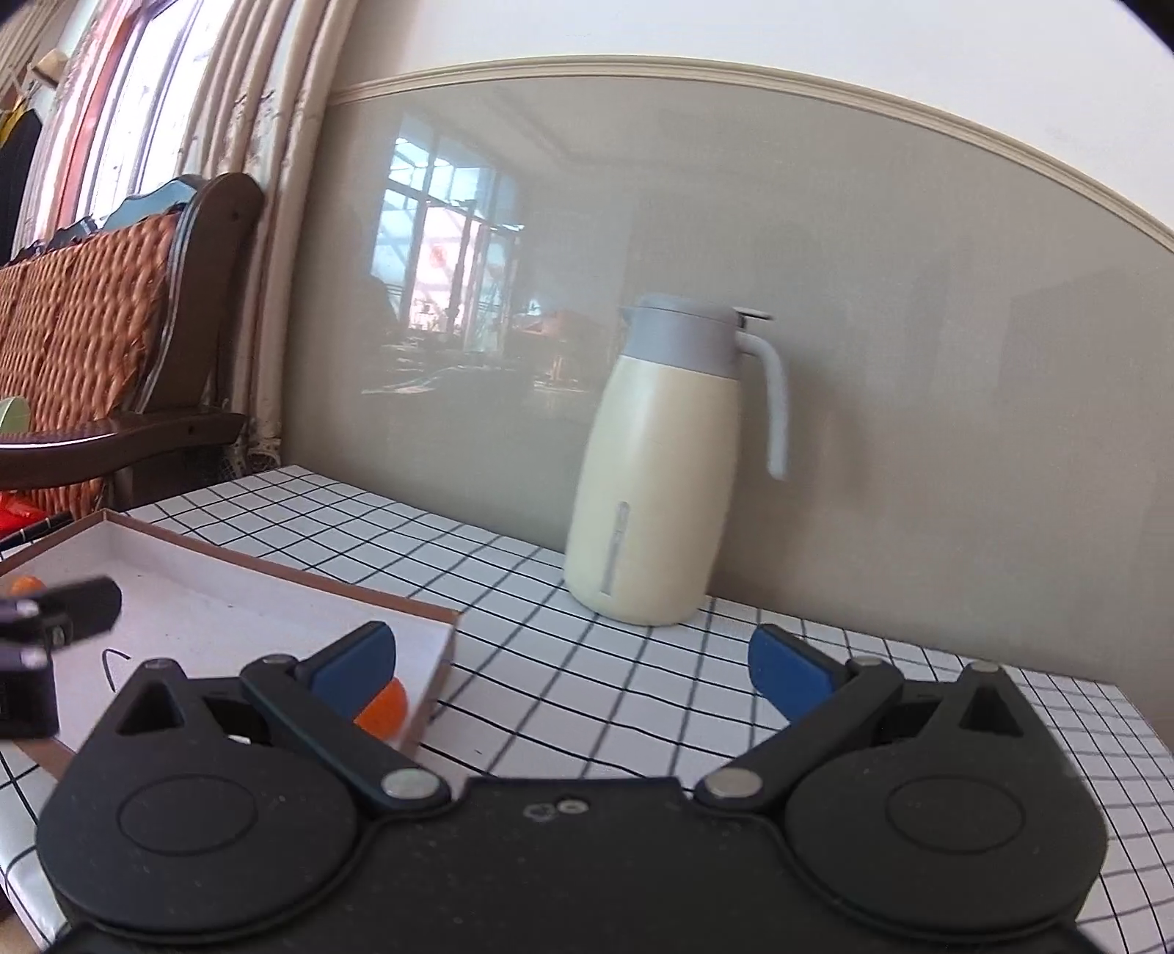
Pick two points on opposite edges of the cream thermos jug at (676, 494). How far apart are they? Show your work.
True span ~ 27.2 cm
Edges: (644, 624), (724, 306)
Span in the image = sqrt((724 - 644)**2 + (624 - 306)**2) = 328 px
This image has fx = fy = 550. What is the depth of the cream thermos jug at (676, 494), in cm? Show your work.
Depth = focal length * true span / span in the image = 550 * 27.2 / 328 = 45.6 cm
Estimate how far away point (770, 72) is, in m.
0.436
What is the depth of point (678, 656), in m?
0.428
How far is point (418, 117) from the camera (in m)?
0.583
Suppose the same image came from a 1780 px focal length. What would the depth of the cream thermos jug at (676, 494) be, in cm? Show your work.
Depth = focal length * true span / span in the image = 1780 * 27.2 / 328 = 147.6 cm
